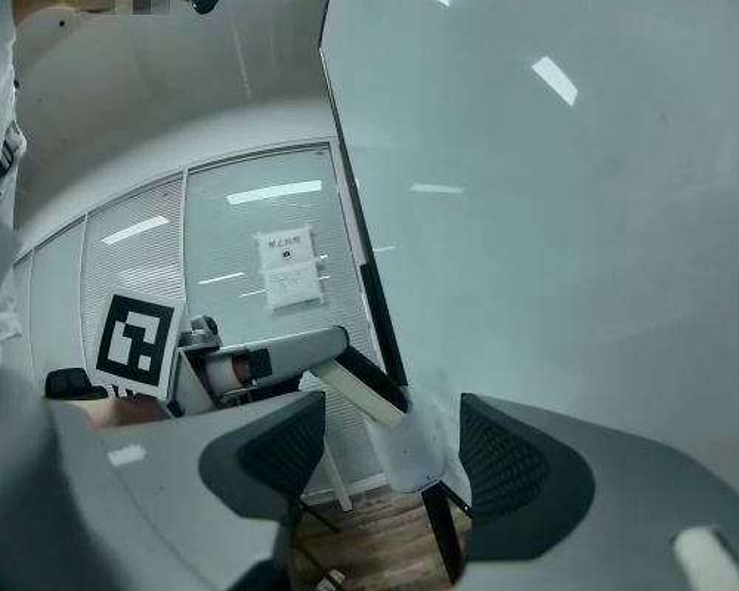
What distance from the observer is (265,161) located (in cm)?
134.7

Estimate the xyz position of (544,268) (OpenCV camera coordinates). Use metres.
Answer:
(0.079, -0.012, 0.083)

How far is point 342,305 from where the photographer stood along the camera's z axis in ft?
4.29

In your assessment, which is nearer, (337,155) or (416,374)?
(416,374)

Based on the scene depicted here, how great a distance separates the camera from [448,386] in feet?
0.61

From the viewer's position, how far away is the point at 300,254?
1.29 metres

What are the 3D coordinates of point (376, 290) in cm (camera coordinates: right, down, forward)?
(0.9, -0.7, 30.7)

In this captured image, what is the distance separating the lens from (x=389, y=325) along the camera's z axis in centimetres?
29.2

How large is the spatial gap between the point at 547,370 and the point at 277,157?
70.03 inches

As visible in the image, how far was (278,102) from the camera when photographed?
1408 mm

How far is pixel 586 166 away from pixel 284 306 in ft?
4.35

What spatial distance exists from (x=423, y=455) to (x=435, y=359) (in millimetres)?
99

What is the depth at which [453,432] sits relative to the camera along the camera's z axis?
0.623ft

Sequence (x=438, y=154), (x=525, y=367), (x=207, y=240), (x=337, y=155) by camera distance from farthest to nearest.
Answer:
(x=337, y=155) → (x=207, y=240) → (x=438, y=154) → (x=525, y=367)

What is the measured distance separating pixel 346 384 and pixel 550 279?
0.16m

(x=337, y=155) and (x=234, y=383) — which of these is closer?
(x=234, y=383)

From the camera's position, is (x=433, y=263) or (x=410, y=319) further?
(x=410, y=319)

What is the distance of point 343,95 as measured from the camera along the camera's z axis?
10.76 inches

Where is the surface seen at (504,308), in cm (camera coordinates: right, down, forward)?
(7.5, 0.7, 11.2)

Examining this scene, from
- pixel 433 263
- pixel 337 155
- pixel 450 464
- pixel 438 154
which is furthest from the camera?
pixel 337 155

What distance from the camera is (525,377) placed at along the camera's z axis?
10.4 cm

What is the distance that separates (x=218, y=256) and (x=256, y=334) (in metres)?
0.53

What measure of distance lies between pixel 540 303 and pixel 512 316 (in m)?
0.02
